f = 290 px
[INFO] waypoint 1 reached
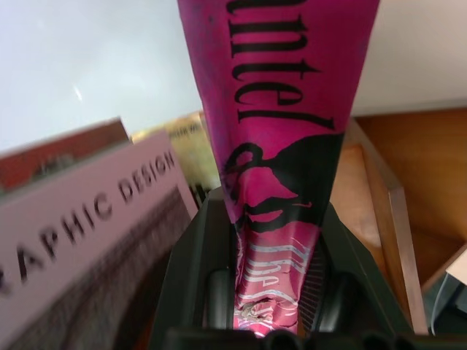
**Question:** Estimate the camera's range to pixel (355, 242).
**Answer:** 2.6 in.

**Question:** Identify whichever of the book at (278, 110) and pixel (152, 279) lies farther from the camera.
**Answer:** Pixel (152, 279).

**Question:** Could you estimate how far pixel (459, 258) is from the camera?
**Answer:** 14.4 in.

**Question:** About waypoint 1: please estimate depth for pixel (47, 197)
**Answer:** 4.5 in.

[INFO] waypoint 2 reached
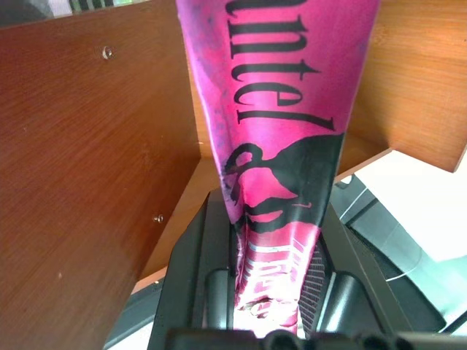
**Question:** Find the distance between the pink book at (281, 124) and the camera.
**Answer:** 2.2 in.

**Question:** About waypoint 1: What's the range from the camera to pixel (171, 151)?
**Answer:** 7.9 in.

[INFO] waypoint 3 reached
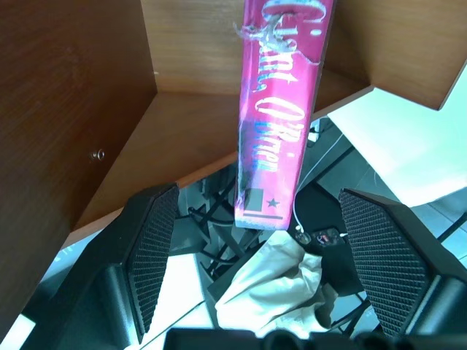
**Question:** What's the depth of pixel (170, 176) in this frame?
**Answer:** 7.7 in.

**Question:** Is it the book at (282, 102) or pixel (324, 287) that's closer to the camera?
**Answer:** The book at (282, 102).

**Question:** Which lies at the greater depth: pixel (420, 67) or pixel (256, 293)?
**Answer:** Pixel (256, 293).

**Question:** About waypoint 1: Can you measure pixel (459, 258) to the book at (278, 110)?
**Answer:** 17.2 in.

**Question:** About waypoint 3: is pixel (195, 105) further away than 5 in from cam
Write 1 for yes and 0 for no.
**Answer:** 1

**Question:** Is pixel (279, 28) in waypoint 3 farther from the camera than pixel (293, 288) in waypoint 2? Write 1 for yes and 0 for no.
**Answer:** 1

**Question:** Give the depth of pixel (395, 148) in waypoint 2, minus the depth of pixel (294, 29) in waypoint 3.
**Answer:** 14.0 in.

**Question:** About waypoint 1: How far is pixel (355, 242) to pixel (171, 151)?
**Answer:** 6.1 in.

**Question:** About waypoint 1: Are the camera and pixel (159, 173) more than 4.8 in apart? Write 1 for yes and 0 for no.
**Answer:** 1

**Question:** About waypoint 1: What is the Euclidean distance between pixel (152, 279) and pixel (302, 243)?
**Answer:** 4.6 in.

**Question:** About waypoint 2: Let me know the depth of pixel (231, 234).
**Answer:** 2.7 in.

